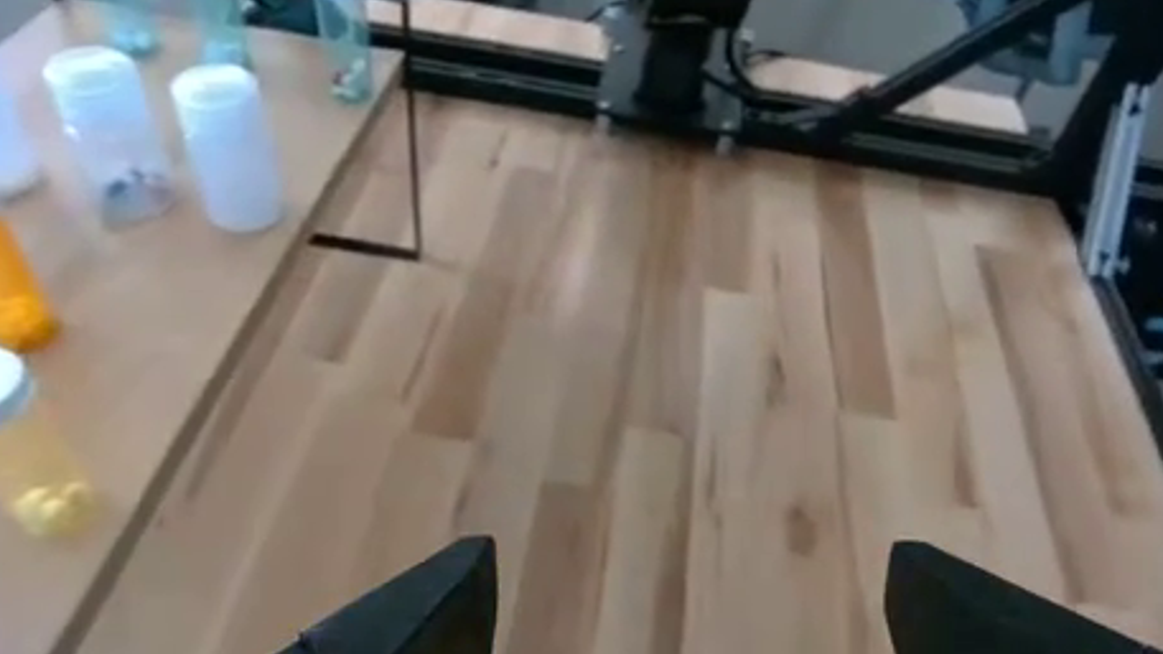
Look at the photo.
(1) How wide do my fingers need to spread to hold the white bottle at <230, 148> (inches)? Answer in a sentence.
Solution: The white bottle at <230, 148> measures 1.3in across.
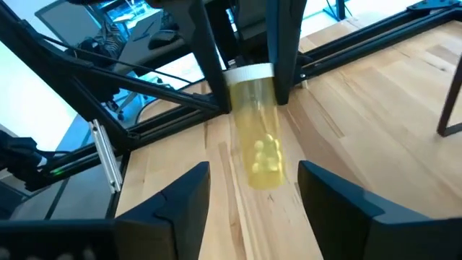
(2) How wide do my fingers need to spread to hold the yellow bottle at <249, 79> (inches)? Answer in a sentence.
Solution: The yellow bottle at <249, 79> measures 0.9in across.
